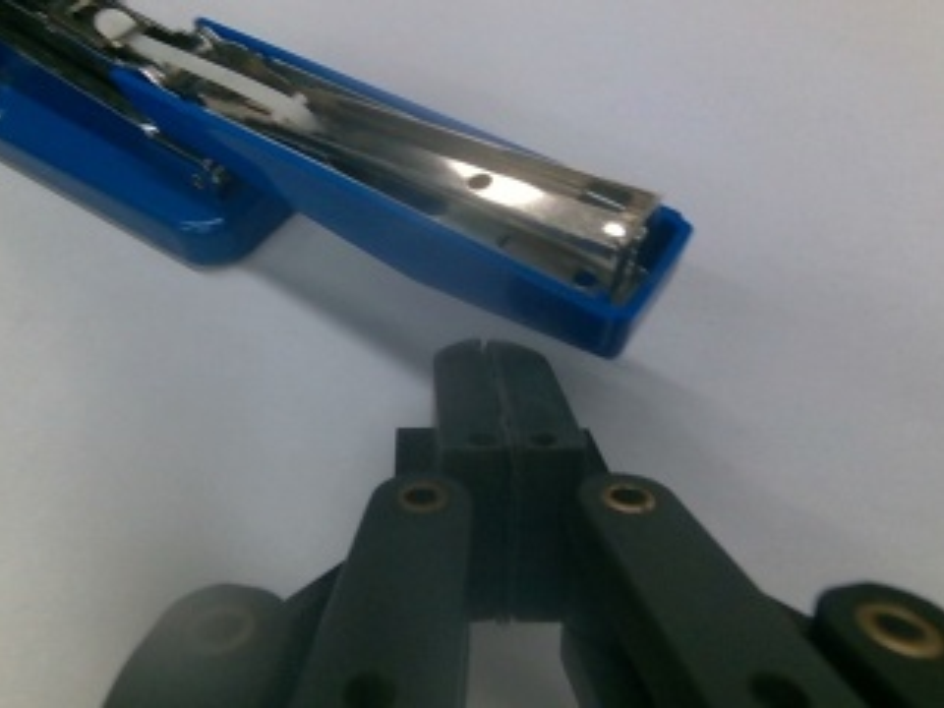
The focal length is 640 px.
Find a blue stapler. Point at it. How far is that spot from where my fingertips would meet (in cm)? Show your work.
Where the fingertips would meet: pixel (477, 402), depth ≈ 11.2 cm
Blue stapler: pixel (199, 134), depth ≈ 12.6 cm
Forward = object depth − fingertip depth = 12.6 − 11.2 = 1.4 cm
Right of the fingertips ≈ -5.4 cm
Down from the fingertips ≈ -5.2 cm
Straight-line distance = √(forward² + right² + down²) = √(1.4² + (-5.4)² + (-5.2)²) = 7.6 cm
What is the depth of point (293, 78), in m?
0.12
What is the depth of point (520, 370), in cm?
9.4
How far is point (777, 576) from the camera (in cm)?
10.4
